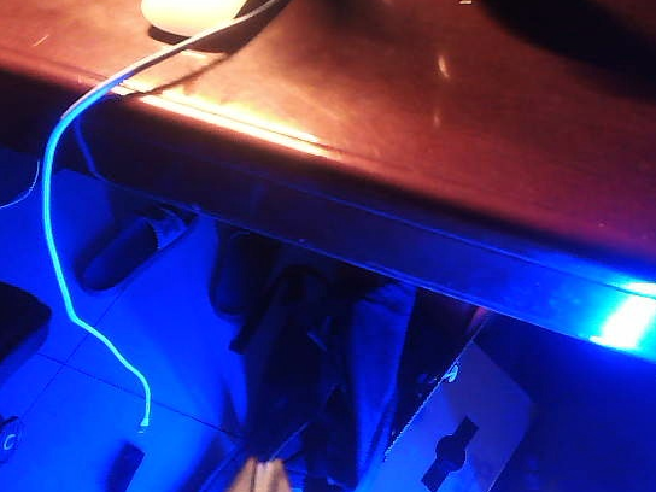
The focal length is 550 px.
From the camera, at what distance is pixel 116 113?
0.275 m

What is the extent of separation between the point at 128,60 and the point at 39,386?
0.900 metres

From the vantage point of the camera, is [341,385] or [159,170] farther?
[341,385]

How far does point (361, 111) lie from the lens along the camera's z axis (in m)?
0.279

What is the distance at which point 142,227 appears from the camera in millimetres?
1197

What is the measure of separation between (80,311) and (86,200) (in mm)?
308

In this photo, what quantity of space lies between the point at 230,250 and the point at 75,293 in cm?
33.3

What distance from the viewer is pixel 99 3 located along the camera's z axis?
328 mm

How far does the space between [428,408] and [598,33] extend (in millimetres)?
552

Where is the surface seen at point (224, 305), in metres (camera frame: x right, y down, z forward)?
(-0.216, 0.125, 1.140)

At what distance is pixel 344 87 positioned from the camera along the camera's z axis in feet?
0.956

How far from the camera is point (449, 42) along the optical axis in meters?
0.330

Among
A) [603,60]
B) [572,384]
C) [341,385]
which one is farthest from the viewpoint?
[572,384]

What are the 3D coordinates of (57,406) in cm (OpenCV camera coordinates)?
(-48.7, 29.0, 98.0)

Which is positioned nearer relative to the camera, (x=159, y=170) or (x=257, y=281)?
(x=159, y=170)

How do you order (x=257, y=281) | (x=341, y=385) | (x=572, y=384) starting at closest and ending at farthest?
1. (x=341, y=385)
2. (x=572, y=384)
3. (x=257, y=281)

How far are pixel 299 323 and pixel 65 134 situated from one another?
537 millimetres

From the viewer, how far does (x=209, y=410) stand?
39.65 inches

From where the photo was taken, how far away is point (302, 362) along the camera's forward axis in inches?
30.32

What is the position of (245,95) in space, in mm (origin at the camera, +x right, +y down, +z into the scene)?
(-42, -77, 279)

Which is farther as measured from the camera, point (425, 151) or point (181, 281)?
point (181, 281)

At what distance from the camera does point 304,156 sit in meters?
0.257

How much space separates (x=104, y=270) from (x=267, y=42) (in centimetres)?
96.6
